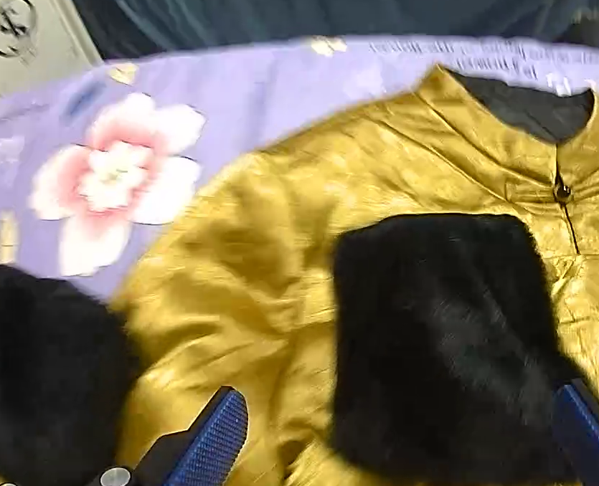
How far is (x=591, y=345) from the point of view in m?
0.183

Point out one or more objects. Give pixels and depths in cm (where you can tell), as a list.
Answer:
- black fur cuff (440,342)
- gold satin jacket (275,299): 24.7 cm
- purple flowered sheet (117,170): 33.6 cm

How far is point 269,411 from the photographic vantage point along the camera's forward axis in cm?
19.8

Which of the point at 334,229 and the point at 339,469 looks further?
the point at 334,229

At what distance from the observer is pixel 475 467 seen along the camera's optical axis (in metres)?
0.167

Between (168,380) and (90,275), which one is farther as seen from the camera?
(90,275)

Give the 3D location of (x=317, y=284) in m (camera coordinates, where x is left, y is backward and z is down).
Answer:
(-0.010, -0.246, 0.023)

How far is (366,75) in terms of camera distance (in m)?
0.344

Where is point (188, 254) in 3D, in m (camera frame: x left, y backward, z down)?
(0.068, -0.261, 0.007)

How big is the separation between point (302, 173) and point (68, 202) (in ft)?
0.673

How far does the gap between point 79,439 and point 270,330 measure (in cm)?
12.1

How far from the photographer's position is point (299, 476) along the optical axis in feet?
0.592

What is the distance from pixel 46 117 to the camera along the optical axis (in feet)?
1.291

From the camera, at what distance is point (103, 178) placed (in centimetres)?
33.5

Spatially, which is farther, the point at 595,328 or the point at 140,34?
the point at 140,34

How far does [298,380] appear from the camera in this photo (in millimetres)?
208

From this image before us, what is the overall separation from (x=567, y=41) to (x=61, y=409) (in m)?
0.952

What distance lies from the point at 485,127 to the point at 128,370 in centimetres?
26.6
